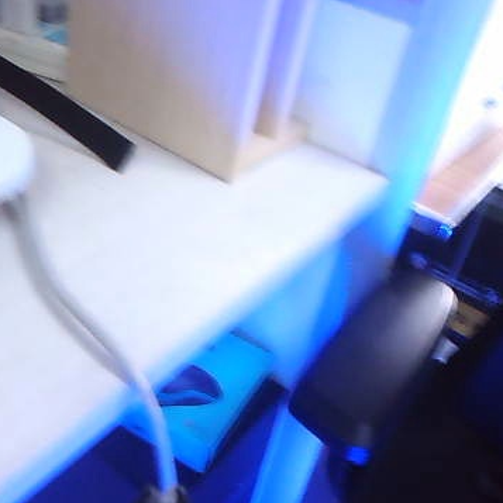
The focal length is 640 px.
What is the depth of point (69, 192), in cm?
45.6
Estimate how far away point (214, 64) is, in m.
0.48
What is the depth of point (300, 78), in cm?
57.5
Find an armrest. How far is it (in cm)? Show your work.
Position in the image: (359, 383)
Edge pixels: (343, 328), (416, 389)
Span in pixels = √((416 − 343)² + (389 − 328)²) = 95 px
Actual span ≈ 7.5 cm
Distance = focal length × actual span / span in pixels = 640 × 7.5 / 95 = 50.5 cm
